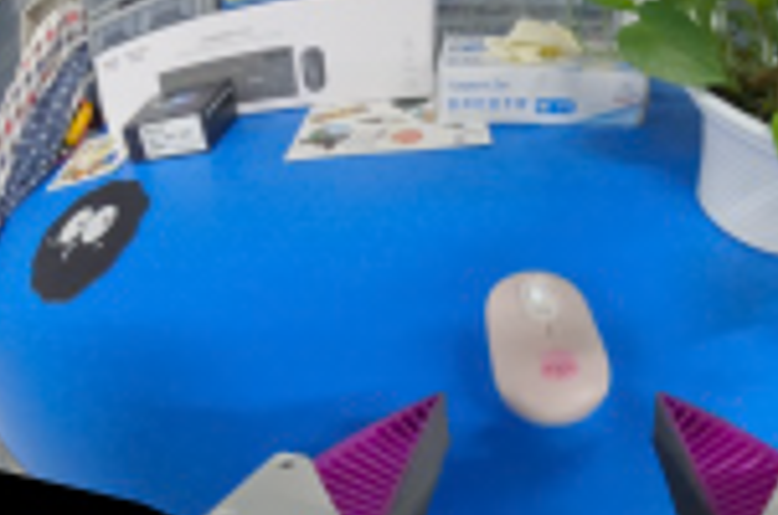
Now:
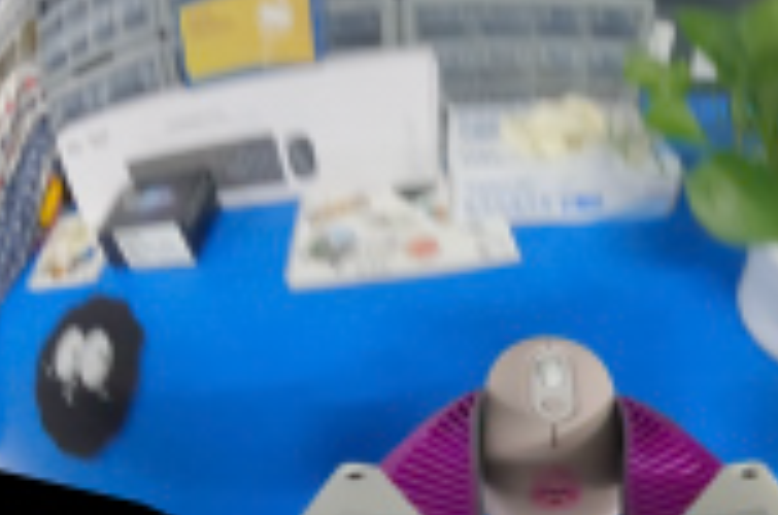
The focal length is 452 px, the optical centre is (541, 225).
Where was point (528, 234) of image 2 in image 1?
[503, 130]
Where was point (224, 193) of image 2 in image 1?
[242, 104]
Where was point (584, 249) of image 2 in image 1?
[554, 145]
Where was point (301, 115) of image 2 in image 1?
[316, 33]
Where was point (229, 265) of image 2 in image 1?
[238, 155]
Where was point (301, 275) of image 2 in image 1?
[297, 154]
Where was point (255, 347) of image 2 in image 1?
[246, 202]
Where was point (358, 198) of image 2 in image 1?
[359, 107]
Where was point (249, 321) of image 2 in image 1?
[246, 186]
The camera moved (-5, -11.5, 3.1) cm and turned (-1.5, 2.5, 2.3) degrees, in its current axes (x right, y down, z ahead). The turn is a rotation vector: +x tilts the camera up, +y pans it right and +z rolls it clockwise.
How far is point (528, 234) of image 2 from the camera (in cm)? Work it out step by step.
In image 1: (503, 130)
Lens distortion: small
With the camera's turn undone = (503, 130) rotated by (1.5, -2.5, -2.3) degrees = (479, 119)
Parallax in y = 119 - 234 = -115 px
Pixels from centre = 119 - 225 = -106 px
Depth = (focal length × move down - pixels from centre × move ahead) / parallax = (452 × (-11.5) - (-106) × 3.1) / (-115) = (-5198 - (-328.6)) / (-115) = -4869.4 / (-115) = 42.3 cm
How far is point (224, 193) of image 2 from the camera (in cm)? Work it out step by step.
In image 1: (242, 104)
Lens distortion: too large to triangulate
Depth by eye ≈ 41.0 cm
